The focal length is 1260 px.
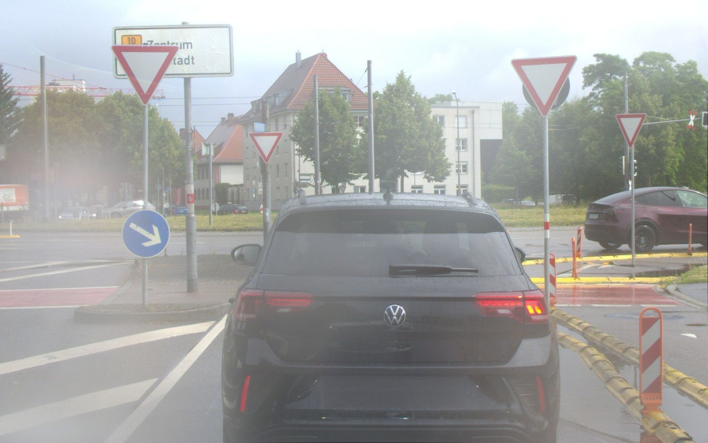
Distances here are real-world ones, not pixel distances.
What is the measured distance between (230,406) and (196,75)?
46.1 ft

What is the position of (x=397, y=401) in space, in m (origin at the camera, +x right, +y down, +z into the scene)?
(0.22, 0.87, 6.04)

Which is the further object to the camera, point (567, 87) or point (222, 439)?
point (567, 87)

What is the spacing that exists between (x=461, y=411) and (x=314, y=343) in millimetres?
780

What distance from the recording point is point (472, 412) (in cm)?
606

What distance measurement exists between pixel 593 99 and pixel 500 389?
9.85 metres

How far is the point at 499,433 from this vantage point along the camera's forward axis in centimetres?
602

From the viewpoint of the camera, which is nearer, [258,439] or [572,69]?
[258,439]

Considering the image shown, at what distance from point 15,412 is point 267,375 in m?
3.63

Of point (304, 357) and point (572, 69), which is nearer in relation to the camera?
point (304, 357)

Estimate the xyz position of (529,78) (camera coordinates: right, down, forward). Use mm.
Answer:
(2208, -1705, 15707)

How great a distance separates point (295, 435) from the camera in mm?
6070

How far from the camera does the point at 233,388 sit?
241 inches

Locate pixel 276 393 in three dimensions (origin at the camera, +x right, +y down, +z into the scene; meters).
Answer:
(-0.36, 0.84, 6.06)

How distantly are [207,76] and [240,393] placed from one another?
553 inches

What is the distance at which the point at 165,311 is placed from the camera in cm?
606

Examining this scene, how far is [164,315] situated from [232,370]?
1.39ft

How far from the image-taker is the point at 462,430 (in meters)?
5.99

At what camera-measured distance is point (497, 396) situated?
20.0ft

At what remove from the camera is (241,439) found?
6.13m

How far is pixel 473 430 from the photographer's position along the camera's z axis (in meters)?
6.08
